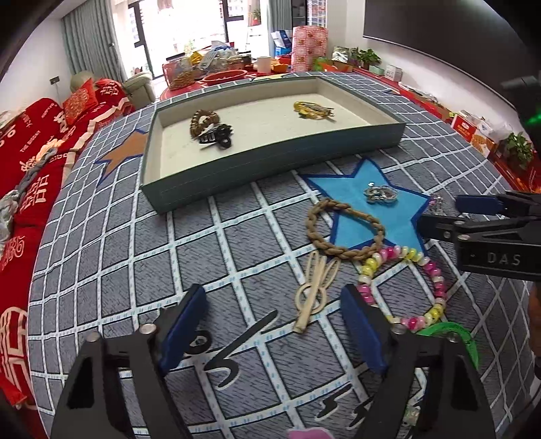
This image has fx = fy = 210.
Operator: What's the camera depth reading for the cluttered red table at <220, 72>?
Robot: 70.2 centimetres
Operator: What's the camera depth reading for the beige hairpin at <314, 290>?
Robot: 12.0 centimetres
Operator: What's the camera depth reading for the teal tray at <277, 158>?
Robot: 17.0 centimetres
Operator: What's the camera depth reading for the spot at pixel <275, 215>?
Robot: 15.9 centimetres
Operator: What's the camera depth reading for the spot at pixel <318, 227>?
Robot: 15.1 centimetres
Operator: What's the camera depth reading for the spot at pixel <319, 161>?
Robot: 19.2 centimetres
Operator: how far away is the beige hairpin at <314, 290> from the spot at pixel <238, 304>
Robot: 4.7 centimetres
